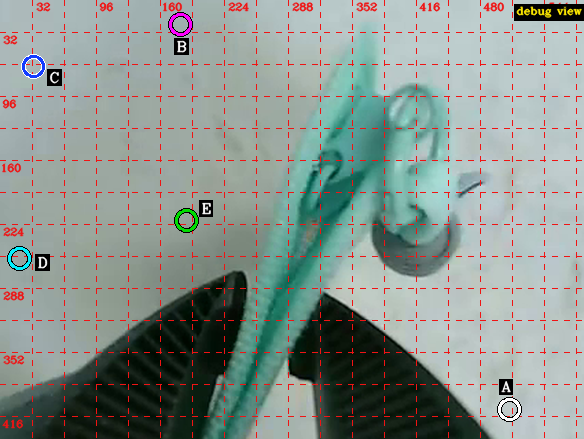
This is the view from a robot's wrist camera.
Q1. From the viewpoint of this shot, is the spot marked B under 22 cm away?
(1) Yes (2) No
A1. (2) No

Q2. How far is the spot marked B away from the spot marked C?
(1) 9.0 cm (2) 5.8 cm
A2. (1) 9.0 cm

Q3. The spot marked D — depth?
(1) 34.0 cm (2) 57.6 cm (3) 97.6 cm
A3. (1) 34.0 cm

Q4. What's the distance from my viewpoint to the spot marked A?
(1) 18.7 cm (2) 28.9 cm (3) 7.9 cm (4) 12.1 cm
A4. (2) 28.9 cm

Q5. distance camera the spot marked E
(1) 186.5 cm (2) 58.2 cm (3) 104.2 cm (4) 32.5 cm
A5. (4) 32.5 cm

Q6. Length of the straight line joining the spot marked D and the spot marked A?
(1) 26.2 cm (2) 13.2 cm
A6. (1) 26.2 cm

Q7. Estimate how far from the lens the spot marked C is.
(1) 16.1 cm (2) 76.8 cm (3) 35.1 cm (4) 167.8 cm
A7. (3) 35.1 cm

